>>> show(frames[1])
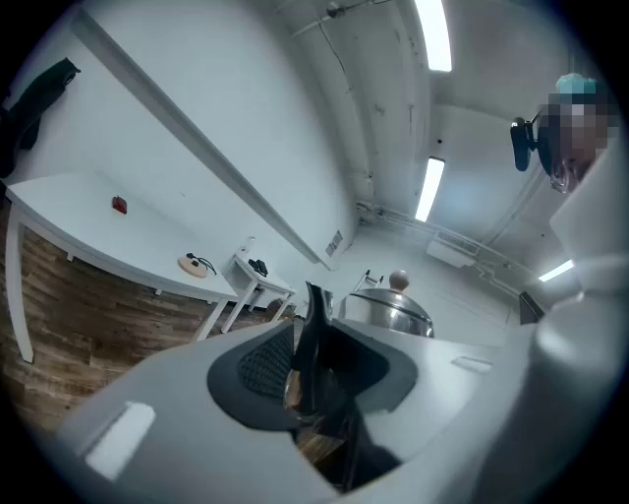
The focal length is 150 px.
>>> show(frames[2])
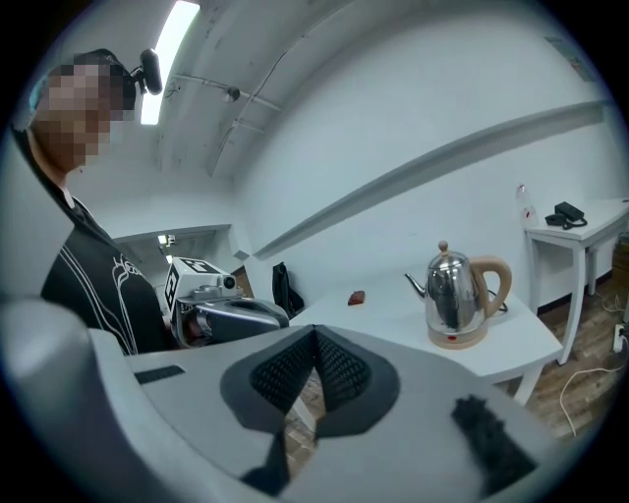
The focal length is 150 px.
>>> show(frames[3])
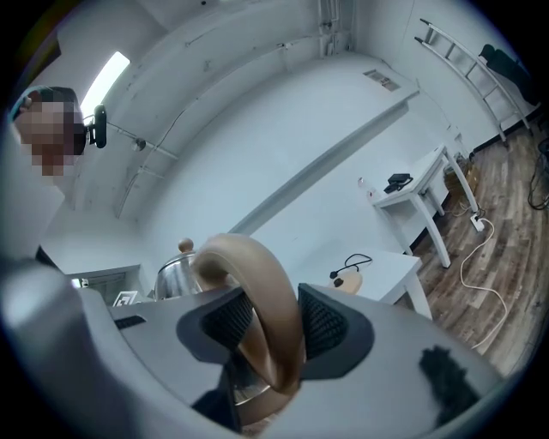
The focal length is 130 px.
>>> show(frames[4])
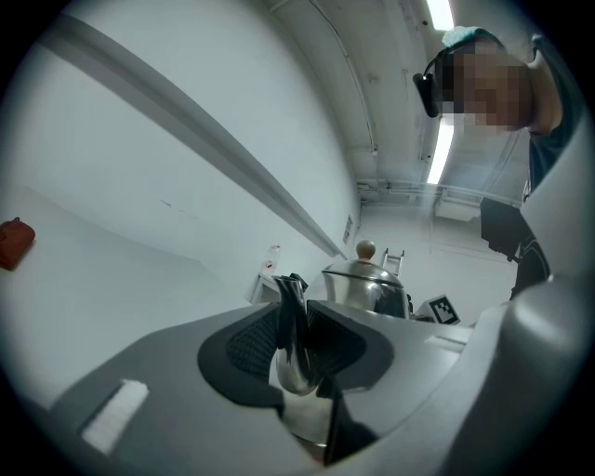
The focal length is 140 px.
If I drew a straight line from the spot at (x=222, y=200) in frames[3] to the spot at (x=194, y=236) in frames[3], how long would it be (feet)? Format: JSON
{"answer_ft": 2.0}
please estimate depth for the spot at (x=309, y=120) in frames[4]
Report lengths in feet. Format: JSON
{"answer_ft": 3.9}
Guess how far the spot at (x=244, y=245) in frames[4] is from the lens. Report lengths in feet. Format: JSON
{"answer_ft": 3.5}
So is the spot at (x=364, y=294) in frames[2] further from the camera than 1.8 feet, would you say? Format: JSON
{"answer": true}
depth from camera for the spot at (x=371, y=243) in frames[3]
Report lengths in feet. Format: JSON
{"answer_ft": 3.8}
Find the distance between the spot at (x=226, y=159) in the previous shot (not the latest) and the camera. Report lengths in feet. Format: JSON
{"answer_ft": 4.7}
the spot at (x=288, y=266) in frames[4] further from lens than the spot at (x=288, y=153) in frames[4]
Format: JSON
{"answer": true}
